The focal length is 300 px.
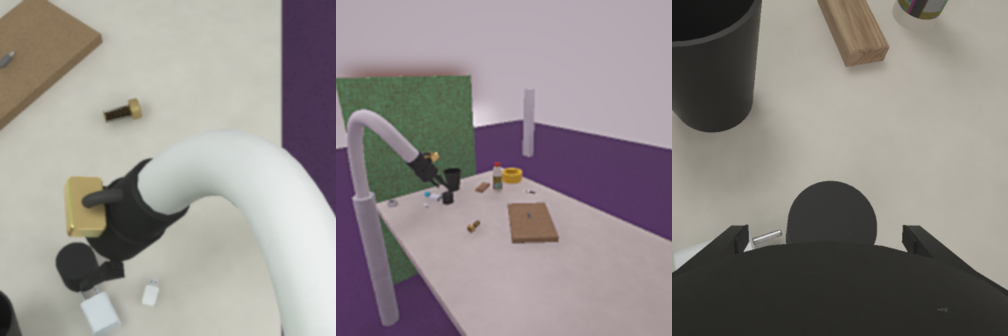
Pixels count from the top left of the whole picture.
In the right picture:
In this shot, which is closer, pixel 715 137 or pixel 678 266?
pixel 678 266

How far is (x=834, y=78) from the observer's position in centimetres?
25.9

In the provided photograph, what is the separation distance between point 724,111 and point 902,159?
139mm

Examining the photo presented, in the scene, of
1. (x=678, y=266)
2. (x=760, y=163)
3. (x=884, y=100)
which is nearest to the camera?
(x=678, y=266)

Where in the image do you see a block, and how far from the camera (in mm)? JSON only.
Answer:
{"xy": [854, 31], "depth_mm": 259}

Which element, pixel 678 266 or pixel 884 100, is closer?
pixel 678 266

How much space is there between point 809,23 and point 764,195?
174 millimetres

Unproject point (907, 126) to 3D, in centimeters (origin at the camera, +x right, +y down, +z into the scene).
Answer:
(5.7, -3.5, 25.4)

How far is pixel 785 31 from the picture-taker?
0.886ft

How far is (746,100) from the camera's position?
0.678 ft

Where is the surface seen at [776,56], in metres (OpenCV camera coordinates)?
(-0.056, -0.098, 0.257)

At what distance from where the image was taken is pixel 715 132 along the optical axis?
0.22m

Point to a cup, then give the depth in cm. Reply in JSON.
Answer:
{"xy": [694, 66], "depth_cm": 14.1}

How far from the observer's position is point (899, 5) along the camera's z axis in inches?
11.44

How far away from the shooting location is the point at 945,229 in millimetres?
224

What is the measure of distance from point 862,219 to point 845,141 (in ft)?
0.28

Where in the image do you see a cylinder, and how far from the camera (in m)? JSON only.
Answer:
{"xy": [831, 215], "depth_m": 0.167}

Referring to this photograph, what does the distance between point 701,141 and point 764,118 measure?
50 mm

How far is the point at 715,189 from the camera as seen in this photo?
0.20 metres

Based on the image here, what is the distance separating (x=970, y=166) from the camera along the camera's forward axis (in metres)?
0.25
